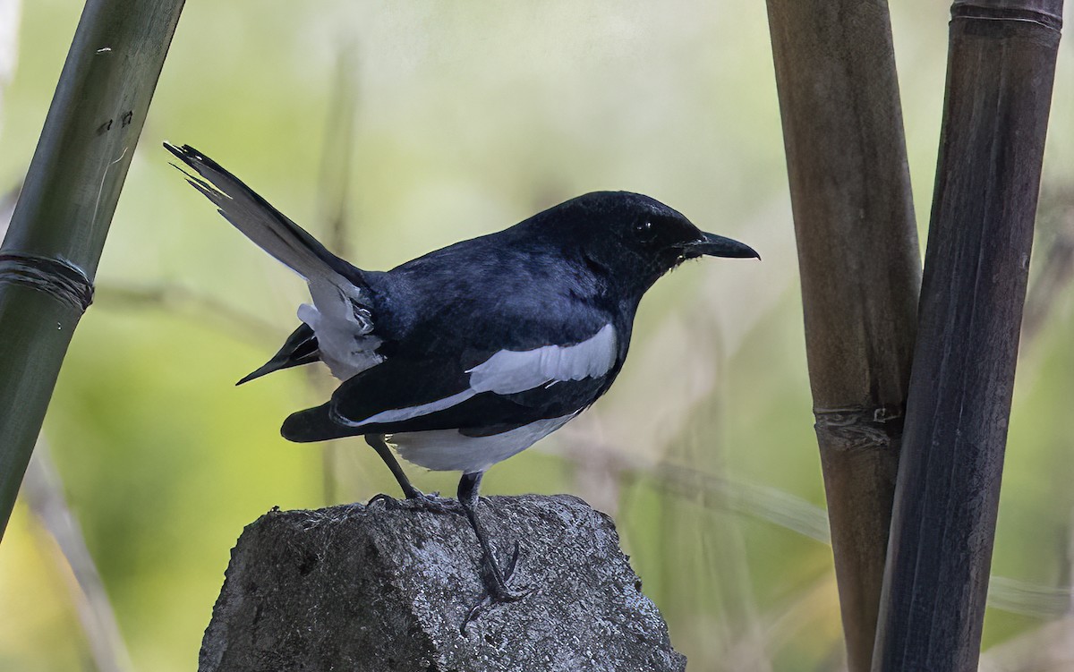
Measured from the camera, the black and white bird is 0.404 meters away.
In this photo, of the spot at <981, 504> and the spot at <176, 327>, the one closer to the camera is the spot at <981, 504>.
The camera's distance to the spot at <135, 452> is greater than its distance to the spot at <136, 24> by 0.209 meters.
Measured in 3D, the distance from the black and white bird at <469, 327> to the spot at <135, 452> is 0.229 meters.
